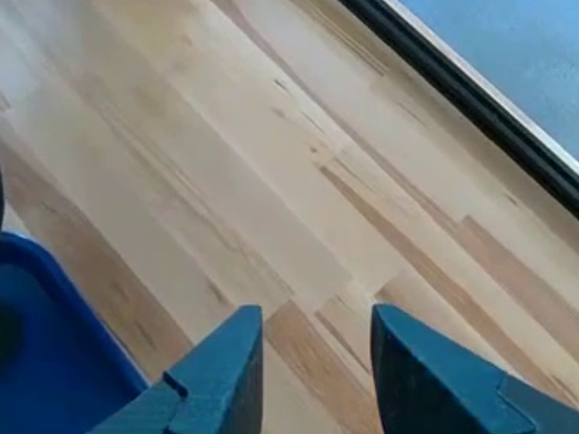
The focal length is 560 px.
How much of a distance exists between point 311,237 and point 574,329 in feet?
0.76

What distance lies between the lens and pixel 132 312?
0.45 metres

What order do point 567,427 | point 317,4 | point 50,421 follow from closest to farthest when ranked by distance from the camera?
point 567,427
point 50,421
point 317,4

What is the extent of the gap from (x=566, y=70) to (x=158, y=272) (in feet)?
4.93

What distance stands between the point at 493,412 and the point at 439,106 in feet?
1.64

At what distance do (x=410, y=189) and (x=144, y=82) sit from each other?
26.3 centimetres

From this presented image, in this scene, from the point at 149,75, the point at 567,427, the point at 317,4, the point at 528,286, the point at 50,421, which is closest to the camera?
the point at 567,427

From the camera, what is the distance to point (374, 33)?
1.828 feet

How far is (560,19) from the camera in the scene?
165.9 centimetres

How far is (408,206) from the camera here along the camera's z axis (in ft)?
1.64

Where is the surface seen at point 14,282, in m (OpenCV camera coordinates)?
(-0.226, 0.054, 0.452)

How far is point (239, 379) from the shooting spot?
73 mm

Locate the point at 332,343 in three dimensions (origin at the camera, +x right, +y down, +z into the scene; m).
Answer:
(0.035, 0.102, 0.455)

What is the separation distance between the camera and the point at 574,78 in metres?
1.59

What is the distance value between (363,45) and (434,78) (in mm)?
75

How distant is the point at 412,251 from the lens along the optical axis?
0.48 metres

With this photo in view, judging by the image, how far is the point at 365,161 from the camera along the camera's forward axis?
1.676ft

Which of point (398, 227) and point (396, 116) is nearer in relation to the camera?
point (398, 227)

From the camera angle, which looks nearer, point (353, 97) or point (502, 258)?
point (502, 258)

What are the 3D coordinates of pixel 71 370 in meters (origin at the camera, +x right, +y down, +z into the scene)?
(-0.171, 0.121, 0.432)

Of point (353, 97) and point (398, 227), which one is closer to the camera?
point (398, 227)

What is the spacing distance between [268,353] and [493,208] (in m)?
0.23

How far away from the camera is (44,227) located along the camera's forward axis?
470 mm
